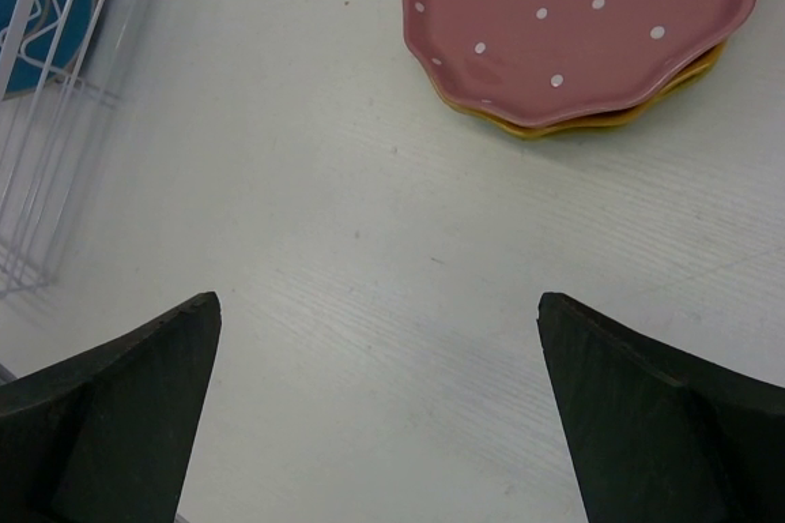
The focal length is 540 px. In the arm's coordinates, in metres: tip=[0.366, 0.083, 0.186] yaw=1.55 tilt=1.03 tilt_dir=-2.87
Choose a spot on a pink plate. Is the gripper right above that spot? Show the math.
Pink plate: at (595, 2)
Where the gripper would land: (518, 296)
Gap right in the image ≈ 0.056 m
Gap up in the image ≈ 0.148 m
Image right, in the arm's axes = (cos(yaw), sin(yaw)) = (cos(1.55), sin(1.55)) = (0.021, 1.000)
Image up, in the arm's axes = (-sin(yaw), cos(yaw)) = (-1.000, 0.021)
Move = gap right * image right + gap up * image up = 0.056 * (0.021, 1.000) + 0.148 * (-1.000, 0.021) = (-0.147, 0.059) m
Target = tip + move = (0.366, 0.083) + (-0.147, 0.059) = (0.219, 0.142) m
Length of the move = sqrt((-0.147)^2 + 0.059^2) = 0.158 m
Lined up (within 0.02 m)? 0.158 >= 0.02, so no
